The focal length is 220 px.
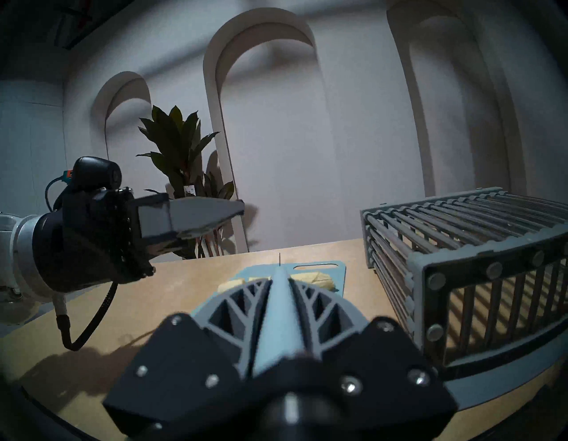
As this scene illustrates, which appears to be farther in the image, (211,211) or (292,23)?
(292,23)

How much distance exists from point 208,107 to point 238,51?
21.63 inches

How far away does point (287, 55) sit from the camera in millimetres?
1455

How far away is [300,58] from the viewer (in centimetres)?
144.0

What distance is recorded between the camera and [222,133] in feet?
5.268

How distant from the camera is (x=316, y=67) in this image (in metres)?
1.432

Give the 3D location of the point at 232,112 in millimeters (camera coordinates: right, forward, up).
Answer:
(-377, 1612, 840)

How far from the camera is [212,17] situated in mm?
1325

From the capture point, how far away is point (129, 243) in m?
0.156

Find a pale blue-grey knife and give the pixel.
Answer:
(277, 311)

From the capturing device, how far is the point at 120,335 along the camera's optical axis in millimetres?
240

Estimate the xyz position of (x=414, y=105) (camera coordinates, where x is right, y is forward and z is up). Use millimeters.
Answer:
(922, 1349, 796)

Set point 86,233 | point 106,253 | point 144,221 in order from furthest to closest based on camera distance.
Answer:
point 144,221 > point 106,253 > point 86,233

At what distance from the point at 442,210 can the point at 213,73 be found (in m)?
1.864

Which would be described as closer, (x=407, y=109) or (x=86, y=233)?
(x=86, y=233)

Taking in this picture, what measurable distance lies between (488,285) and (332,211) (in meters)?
1.403

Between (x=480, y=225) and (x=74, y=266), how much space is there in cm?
32.8

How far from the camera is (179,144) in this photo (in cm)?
128.6
